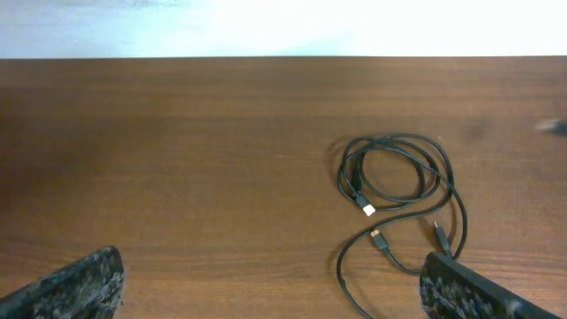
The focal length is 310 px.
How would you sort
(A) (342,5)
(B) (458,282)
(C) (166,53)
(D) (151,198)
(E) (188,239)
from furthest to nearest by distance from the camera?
(C) (166,53)
(A) (342,5)
(D) (151,198)
(E) (188,239)
(B) (458,282)

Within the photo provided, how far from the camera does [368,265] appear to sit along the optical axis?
1.418 feet

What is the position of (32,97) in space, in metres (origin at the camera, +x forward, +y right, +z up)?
(0.582, -0.482, 0.119)

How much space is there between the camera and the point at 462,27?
1.859ft

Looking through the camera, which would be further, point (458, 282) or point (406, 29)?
point (406, 29)

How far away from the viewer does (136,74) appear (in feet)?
1.993

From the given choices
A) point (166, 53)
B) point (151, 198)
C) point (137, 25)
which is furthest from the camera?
point (166, 53)

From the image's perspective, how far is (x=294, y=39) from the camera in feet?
1.944

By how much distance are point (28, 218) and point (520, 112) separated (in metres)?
0.842

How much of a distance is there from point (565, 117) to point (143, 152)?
0.739 metres

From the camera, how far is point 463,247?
44.3 centimetres

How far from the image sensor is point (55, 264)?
0.433 m

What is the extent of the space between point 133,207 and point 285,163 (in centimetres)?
24.7

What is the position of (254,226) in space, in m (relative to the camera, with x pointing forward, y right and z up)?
(0.459, -0.043, -0.100)

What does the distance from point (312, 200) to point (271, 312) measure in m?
0.168

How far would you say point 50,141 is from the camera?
532mm

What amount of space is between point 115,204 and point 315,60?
0.446m

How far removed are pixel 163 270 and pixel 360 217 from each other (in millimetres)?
294

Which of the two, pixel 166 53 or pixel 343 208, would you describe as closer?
pixel 343 208

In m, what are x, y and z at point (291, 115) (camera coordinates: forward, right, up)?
(0.557, 0.013, 0.080)

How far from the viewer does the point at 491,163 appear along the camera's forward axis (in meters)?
0.508

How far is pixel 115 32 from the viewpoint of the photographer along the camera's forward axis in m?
0.579
